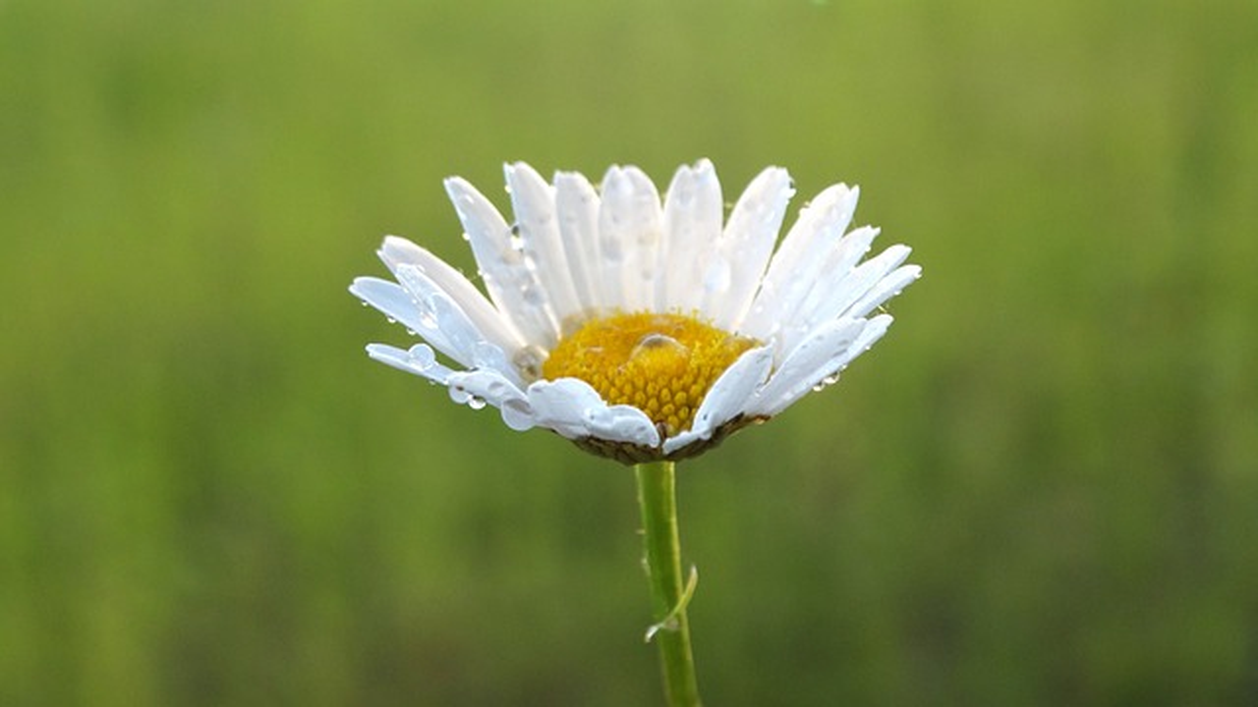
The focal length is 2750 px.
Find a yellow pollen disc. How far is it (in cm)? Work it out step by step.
Position in the image: (649, 362)
Edge pixels: (549, 358), (751, 346)
Span in pixels = √((751 - 549)² + (358 - 346)²) = 202 px
Actual span ≈ 1.5 cm
Distance from the camera = focal length × actual span / span in pixels = 2750 × 1.5 / 202 = 20.4 cm
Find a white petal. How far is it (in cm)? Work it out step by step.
Position in the image: (504, 266)
Edge pixels: (455, 177), (549, 346)
Span in pixels = √((549 - 455)² + (346 - 177)²) = 193 px
Actual span ≈ 1.5 cm
Distance from the camera = focal length × actual span / span in pixels = 2750 × 1.5 / 193 = 21.4 cm
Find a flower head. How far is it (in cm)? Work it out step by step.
Position in the image: (641, 307)
Edge pixels: (362, 299), (916, 275)
Span in pixels = √((916 - 362)² + (299 - 275)²) = 555 px
Actual span ≈ 4.1 cm
Distance from the camera = focal length × actual span / span in pixels = 2750 × 4.1 / 555 = 20.3 cm
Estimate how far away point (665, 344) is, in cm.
19.7
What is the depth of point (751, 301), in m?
0.203
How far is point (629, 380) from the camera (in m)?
0.195
